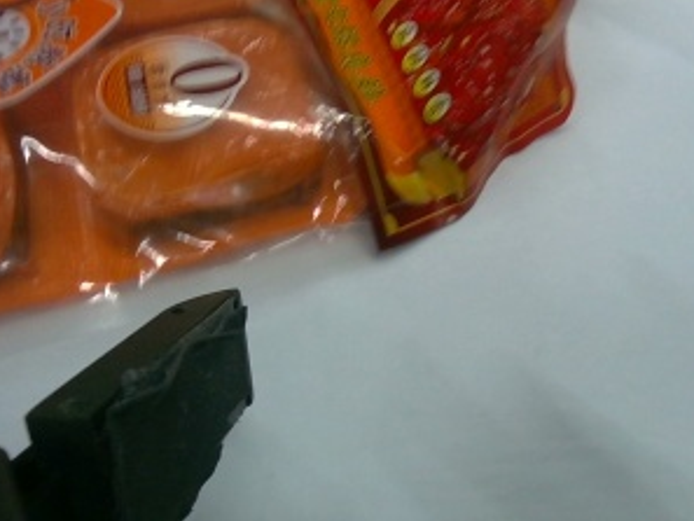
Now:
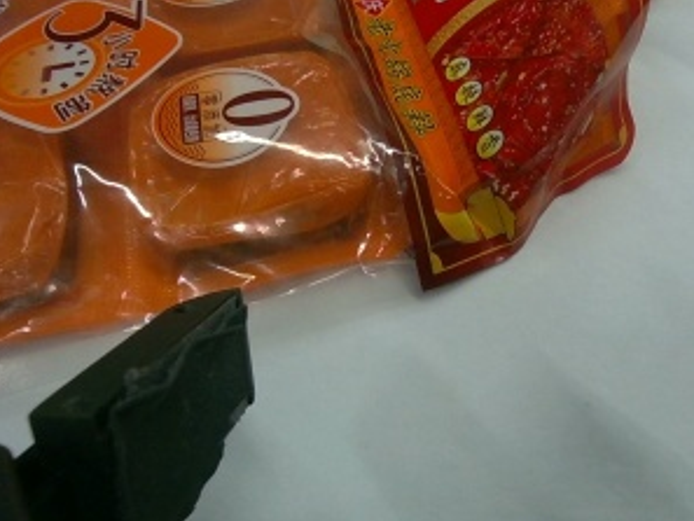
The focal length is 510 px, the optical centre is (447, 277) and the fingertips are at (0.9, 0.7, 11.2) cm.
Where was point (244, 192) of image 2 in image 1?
[197, 161]
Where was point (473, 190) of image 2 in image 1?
[423, 152]
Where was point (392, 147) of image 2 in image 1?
[343, 112]
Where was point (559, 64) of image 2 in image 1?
[500, 27]
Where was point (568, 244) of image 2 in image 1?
[517, 201]
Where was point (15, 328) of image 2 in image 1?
out of view
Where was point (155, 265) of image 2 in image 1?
[112, 237]
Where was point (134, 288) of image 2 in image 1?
[92, 261]
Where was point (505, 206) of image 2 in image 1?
[455, 167]
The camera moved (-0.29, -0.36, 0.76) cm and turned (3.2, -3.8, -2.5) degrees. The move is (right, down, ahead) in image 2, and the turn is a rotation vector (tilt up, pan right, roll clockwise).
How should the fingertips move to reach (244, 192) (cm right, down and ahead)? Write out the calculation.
Match in image 1: (197, 161)
Lens distortion: small
Without the rotation = (197, 161) rotated by (-3.2, 3.8, 2.5) degrees = (245, 184)
Disparity in y = 184 − 192 = -8 px, too small to triangulate
Depth by eye ≈ 13.0 cm
Right of the camera = (x − centre x) × depth ÷ focal length = (244 − 447) × 13.0 ÷ 510 = -5.2 cm
Down from the camera = (y − centre y) × depth ÷ focal length = (192 − 277) × 13.0 ÷ 510 = -2.2 cm
Offset = (right, down, depth) − fingertips = (-5.2, -2.2, 13.0) − (0.9, 0.7, 11.2) = (-6.1, -2.9, 1.8) cm
Between the fingers? no
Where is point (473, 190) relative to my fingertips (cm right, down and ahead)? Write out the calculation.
Match in image 1: (423, 152)
Lens distortion: small
Without the rotation = (423, 152) rotated by (-3.2, 3.8, 2.5) degrees = (462, 182)
Disparity in x = 462 − 473 = -11 px
Pixels from centre = 462 − 447 = 15 px
Depth = (focal length × move right − pixels from centre × move ahead) ÷ disparity = (510 × (-0.29) − 15 × 0.76) ÷ (-11) = (-147.9 − 11.4) ÷ (-11) = -159.3 ÷ (-11) = 14.5 cm
Right of the camera = (x − centre x) × depth ÷ focal length = (473 − 447) × 14.5 ÷ 510 = 0.7 cm
Down from the camera = (y − centre y) × depth ÷ focal length = (190 − 277) × 14.5 ÷ 510 = -2.5 cm
Offset = (right, down, depth) − fingertips = (0.7, -2.5, 14.5) − (0.9, 0.7, 11.2) = (-0.2, -3.2, 3.3) cm
Between the fingers? no
